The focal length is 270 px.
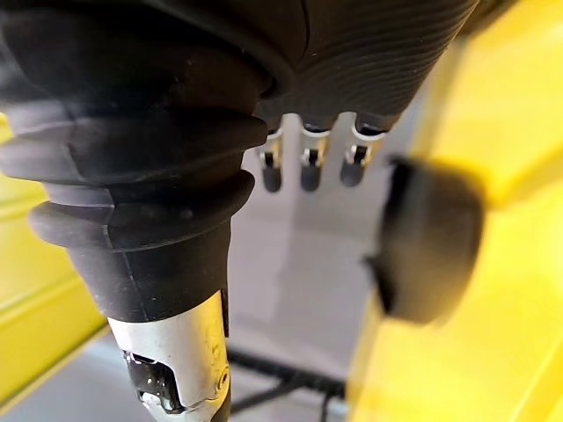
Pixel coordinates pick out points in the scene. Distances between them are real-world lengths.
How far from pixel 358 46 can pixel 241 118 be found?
35 mm

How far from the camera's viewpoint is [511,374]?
140 mm

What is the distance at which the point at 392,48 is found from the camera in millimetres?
67

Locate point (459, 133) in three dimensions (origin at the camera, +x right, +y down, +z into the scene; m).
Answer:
(0.130, -0.061, 0.185)

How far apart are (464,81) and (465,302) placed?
149 mm

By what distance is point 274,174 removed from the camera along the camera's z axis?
0.18 m

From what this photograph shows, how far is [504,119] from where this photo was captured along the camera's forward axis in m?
0.15

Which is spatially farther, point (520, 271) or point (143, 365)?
point (520, 271)

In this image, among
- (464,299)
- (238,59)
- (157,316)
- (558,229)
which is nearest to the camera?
(238,59)

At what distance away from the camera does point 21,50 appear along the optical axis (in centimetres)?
3.6

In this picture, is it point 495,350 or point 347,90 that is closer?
point 347,90

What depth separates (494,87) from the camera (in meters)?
0.16

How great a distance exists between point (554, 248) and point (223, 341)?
15.9 cm

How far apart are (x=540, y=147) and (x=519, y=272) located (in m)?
0.07

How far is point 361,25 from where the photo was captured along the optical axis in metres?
0.06

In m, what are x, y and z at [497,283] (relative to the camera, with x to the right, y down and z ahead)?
(0.130, 0.037, 0.154)

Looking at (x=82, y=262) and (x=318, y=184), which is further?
(x=318, y=184)

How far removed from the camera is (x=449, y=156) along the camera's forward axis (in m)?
0.19

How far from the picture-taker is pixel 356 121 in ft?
0.43

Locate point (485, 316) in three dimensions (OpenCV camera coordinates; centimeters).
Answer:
(12.8, 5.8, 16.0)

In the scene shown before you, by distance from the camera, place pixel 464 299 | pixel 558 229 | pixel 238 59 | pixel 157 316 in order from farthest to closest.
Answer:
1. pixel 464 299
2. pixel 558 229
3. pixel 157 316
4. pixel 238 59

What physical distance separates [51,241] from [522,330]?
20.2 cm

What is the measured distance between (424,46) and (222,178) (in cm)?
6.1
